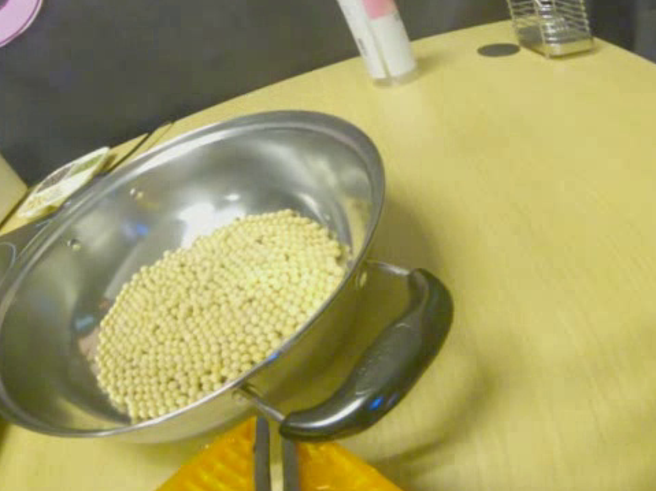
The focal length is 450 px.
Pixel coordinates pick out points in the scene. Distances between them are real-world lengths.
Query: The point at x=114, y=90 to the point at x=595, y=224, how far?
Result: 26.6in
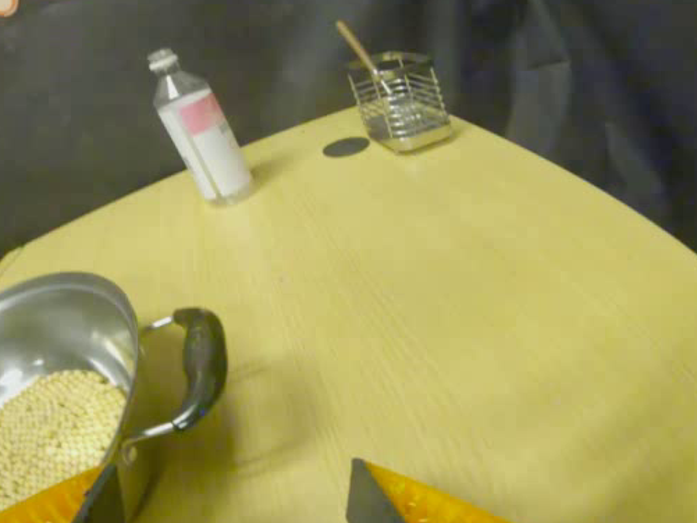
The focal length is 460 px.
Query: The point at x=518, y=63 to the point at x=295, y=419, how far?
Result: 26.3in
